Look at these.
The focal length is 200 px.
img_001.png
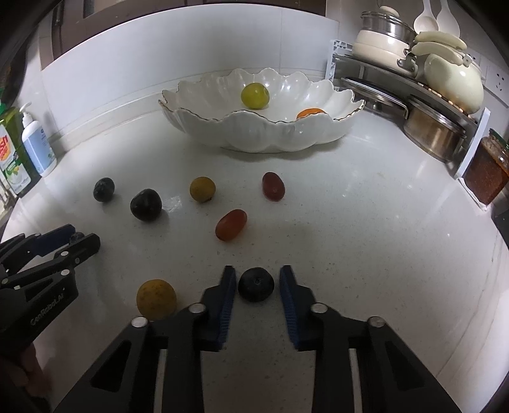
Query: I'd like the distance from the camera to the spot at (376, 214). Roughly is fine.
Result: 16 cm
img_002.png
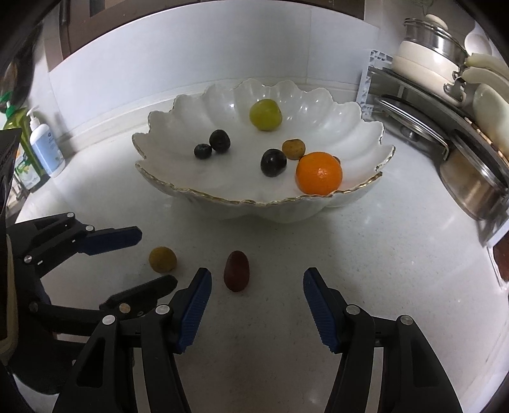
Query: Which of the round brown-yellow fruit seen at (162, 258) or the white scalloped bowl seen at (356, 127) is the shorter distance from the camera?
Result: the round brown-yellow fruit
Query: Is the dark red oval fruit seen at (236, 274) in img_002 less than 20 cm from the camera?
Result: yes
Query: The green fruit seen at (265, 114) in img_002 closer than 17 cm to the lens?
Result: no
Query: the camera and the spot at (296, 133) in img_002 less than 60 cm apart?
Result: yes
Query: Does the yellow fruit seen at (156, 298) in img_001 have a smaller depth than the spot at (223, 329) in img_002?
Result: yes
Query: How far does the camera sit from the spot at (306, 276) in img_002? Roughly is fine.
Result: 11 cm
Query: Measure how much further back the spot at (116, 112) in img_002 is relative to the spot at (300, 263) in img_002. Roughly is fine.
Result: 14 cm
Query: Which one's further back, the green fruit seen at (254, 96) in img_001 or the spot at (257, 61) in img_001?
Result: the spot at (257, 61) in img_001
